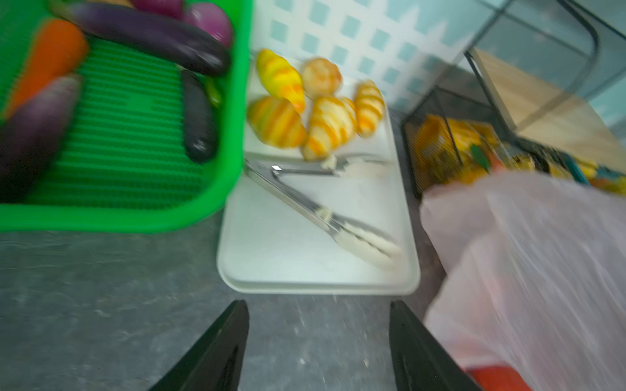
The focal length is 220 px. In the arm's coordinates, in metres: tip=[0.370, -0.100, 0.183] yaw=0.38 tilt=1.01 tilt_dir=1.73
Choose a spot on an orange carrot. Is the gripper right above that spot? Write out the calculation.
Orange carrot: pixel (59, 49)
Where the gripper would land: (261, 317)
Offset right in the image ≈ -0.262 m
Offset up in the image ≈ 0.254 m
Image right, in the arm's axes = (cos(yaw), sin(yaw)) = (cos(0.38), sin(0.38)) = (0.929, 0.371)
Image up, in the arm's axes = (-sin(yaw), cos(yaw)) = (-0.371, 0.929)
Move = offset right × image right + offset up × image up = -0.262 × (0.929, 0.371) + 0.254 × (-0.371, 0.929) = (-0.338, 0.139) m
New position = tip + move = (0.370, -0.100) + (-0.338, 0.139) = (0.032, 0.039) m
Length of the move = √((-0.338)² + 0.139²) = 0.365 m
Lined up (within 0.02 m)? 0.365 ≥ 0.02, so no
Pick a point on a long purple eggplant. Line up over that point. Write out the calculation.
Long purple eggplant: pixel (174, 41)
Where the gripper would land: (261, 317)
Offset right in the image ≈ -0.149 m
Offset up in the image ≈ 0.287 m
Image right, in the arm's axes = (cos(yaw), sin(yaw)) = (cos(0.38), sin(0.38)) = (0.929, 0.371)
Image up, in the arm's axes = (-sin(yaw), cos(yaw)) = (-0.371, 0.929)
Move = offset right × image right + offset up × image up = -0.149 × (0.929, 0.371) + 0.287 × (-0.371, 0.929) = (-0.245, 0.211) m
New position = tip + move = (0.370, -0.100) + (-0.245, 0.211) = (0.125, 0.111) m
Length of the move = √((-0.245)² + 0.211²) = 0.323 m
Lined up before the move (within 0.02 m)? 0.323 ≥ 0.02, so no
